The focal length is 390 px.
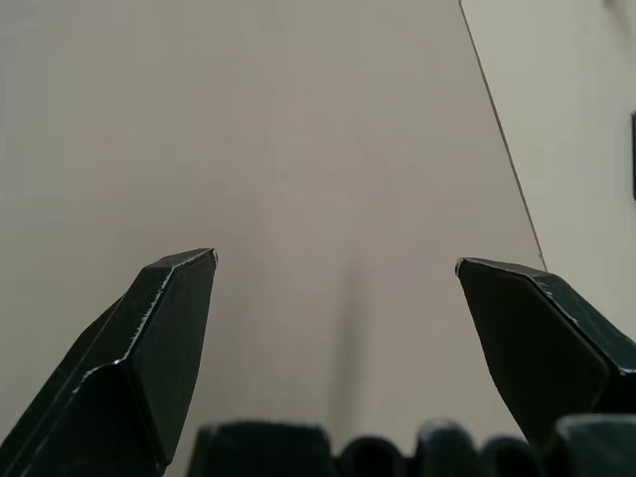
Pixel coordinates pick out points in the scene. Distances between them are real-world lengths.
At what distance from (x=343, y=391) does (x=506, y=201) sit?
0.530ft

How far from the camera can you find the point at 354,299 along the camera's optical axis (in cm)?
16.8

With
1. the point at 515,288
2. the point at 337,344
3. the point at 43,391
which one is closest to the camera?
the point at 43,391

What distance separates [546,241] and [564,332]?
9.06 inches

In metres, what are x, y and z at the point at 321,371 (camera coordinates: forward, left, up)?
(0.151, -0.003, -0.052)

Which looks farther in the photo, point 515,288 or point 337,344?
point 337,344

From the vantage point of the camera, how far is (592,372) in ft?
0.190

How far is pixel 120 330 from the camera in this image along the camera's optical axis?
6.0 cm

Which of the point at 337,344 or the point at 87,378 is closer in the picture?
the point at 87,378

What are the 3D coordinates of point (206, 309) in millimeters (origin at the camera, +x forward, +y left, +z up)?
(94, 26, -17)

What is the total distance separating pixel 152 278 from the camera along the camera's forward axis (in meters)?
0.071

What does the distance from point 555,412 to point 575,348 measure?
12 mm

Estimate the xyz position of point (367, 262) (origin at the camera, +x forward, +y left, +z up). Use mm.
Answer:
(173, -23, -12)

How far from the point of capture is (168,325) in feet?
0.222

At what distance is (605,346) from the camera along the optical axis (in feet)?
0.189

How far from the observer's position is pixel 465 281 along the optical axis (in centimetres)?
9.8

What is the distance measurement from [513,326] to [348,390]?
0.314ft

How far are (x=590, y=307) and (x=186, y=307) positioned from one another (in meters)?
0.072

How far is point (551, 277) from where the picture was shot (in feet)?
0.233

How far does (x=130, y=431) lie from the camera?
0.061 m

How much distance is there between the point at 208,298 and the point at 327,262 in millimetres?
72

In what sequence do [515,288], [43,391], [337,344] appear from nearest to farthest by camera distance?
[43,391] < [515,288] < [337,344]

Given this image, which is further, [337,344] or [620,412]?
[337,344]
